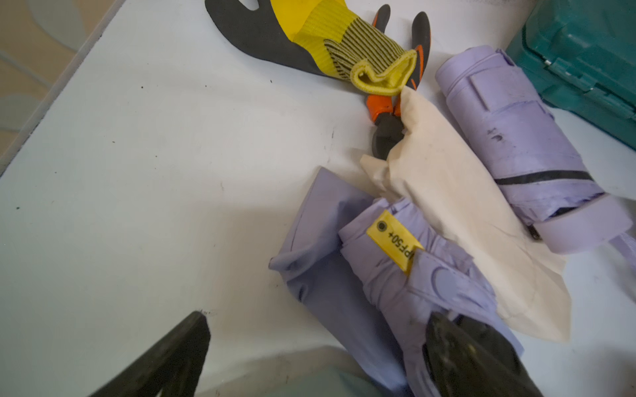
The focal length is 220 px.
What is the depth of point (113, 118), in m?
0.176
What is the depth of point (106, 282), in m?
0.139
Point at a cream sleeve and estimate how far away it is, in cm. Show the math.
Position in the image: (448, 206)
Edge pixels: (400, 141), (570, 335)
Apparent size = sqrt((570 - 400)^2 + (335 - 141)^2) = 258 px
Real size: about 15.2 cm
Depth = focal length * real size / apparent size = 220 * 15.2 / 258 = 13.0 cm
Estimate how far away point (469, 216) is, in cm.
13.8
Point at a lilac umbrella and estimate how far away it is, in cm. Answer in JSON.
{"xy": [413, 274], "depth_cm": 10.3}
